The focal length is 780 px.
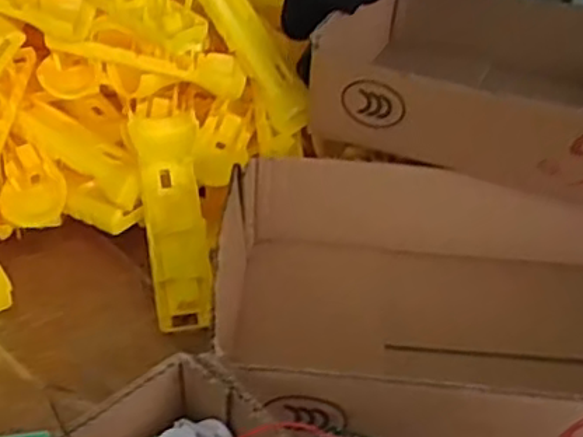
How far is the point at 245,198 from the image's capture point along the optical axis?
571 mm

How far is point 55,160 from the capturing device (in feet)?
2.001

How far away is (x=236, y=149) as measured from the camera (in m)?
0.636

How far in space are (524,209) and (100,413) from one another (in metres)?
0.332

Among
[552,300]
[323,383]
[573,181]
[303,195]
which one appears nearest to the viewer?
[323,383]

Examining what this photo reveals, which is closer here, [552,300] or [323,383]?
[323,383]

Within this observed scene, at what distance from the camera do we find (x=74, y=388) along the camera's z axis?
499 millimetres

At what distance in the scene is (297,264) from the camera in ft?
1.810

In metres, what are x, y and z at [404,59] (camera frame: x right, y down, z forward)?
(0.104, -0.147, 0.724)

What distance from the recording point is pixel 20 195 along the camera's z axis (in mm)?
602

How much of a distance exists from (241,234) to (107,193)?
107 mm

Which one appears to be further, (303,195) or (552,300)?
(552,300)

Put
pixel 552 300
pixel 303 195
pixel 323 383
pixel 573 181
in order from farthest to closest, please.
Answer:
pixel 552 300
pixel 303 195
pixel 573 181
pixel 323 383

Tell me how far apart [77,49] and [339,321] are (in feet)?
0.983

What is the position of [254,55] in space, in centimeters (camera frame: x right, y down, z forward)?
(-3.1, -13.5, 64.0)

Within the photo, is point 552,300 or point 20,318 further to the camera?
point 552,300

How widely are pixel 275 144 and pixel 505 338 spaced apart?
29.8cm

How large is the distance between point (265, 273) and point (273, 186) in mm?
72

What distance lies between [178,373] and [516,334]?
428 mm

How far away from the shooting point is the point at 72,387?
0.502m

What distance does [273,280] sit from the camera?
551 mm

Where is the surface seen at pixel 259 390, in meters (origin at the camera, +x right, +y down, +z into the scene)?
(-0.017, 0.092, 0.418)

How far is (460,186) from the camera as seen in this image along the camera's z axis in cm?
55.8
